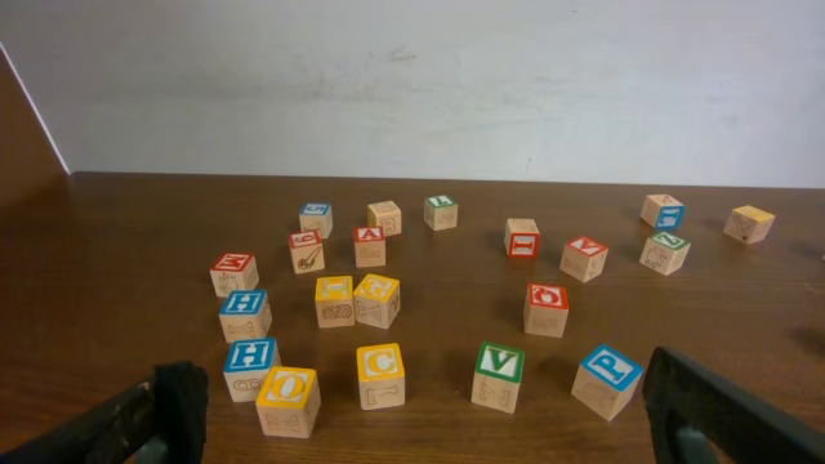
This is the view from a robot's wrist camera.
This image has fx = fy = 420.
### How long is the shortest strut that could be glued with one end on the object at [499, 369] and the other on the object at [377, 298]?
about 3.3 inches

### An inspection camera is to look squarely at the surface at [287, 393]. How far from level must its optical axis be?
about 89°

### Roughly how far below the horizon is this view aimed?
about 30°

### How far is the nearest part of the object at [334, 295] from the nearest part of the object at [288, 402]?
about 2.8 inches

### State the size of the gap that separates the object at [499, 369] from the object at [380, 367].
about 1.8 inches

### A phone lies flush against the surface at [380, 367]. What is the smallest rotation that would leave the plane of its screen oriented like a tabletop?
about 2°

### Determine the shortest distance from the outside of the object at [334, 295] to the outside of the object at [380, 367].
about 2.3 inches

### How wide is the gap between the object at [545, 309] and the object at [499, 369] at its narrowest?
about 2.2 inches

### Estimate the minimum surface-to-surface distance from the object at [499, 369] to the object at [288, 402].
about 3.9 inches

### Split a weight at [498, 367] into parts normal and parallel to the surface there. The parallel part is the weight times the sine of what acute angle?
about 2°

